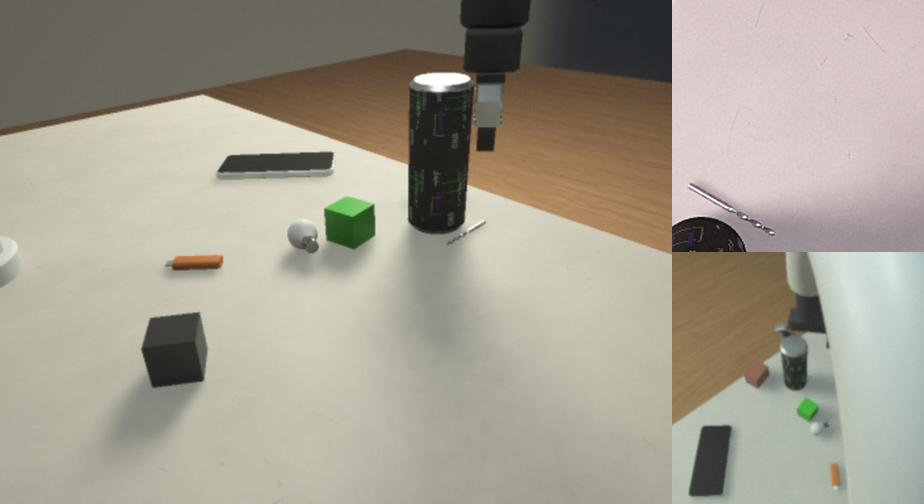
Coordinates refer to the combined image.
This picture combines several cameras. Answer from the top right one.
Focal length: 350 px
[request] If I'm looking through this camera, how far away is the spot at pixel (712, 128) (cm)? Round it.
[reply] about 19 cm
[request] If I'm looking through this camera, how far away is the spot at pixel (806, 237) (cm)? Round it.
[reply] about 20 cm
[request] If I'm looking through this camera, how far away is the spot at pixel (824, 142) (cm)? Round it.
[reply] about 20 cm
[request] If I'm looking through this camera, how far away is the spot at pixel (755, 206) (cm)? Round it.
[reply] about 19 cm
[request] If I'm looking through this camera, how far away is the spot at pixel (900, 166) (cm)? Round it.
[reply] about 21 cm
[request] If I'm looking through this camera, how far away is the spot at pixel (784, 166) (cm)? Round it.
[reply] about 20 cm
